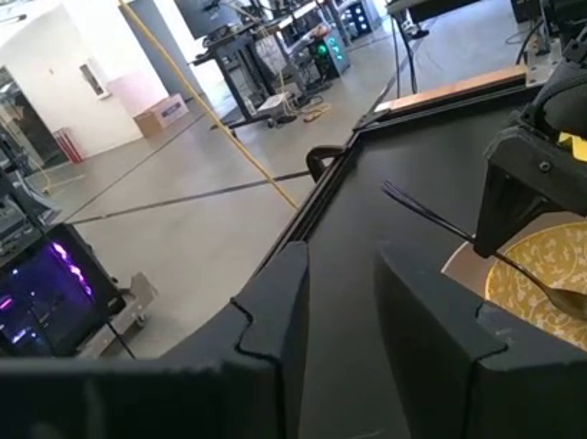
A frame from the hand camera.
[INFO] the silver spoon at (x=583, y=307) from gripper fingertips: 27.2 cm
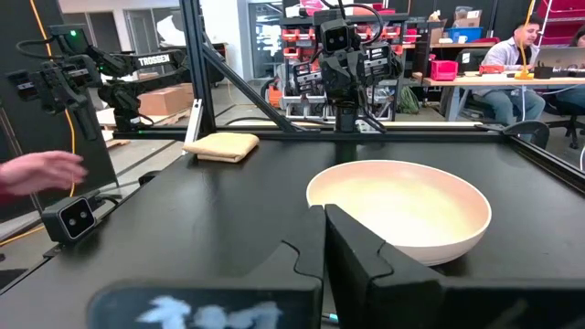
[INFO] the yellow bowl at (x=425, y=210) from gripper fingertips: 33.9 cm
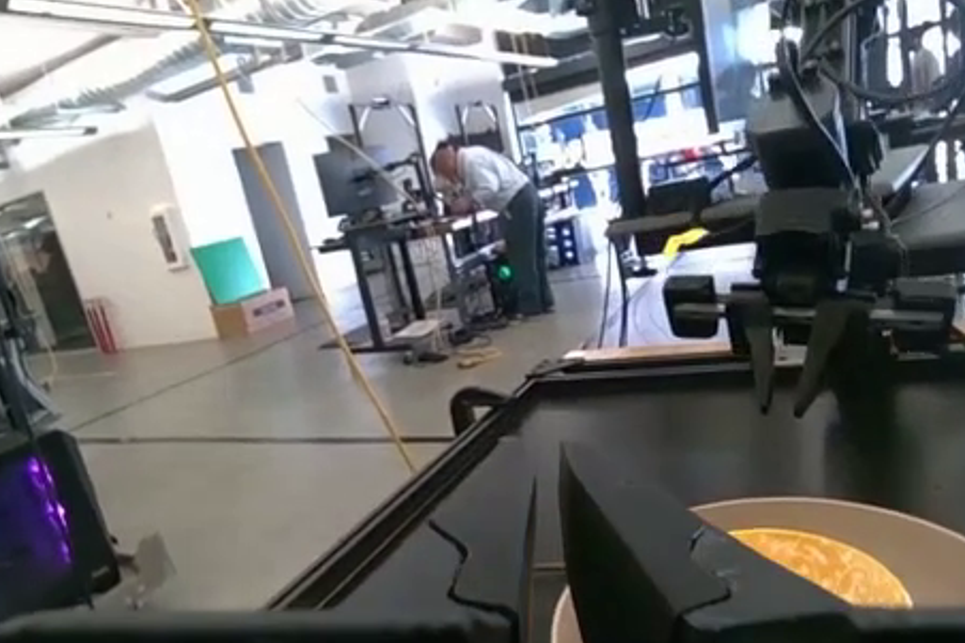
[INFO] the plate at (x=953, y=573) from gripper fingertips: 33.1 cm
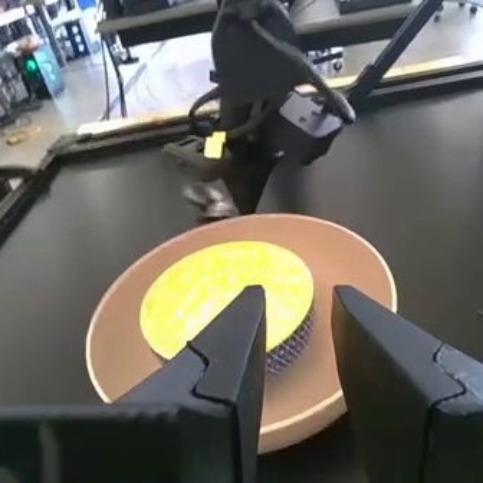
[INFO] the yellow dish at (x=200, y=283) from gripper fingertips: 22.7 cm
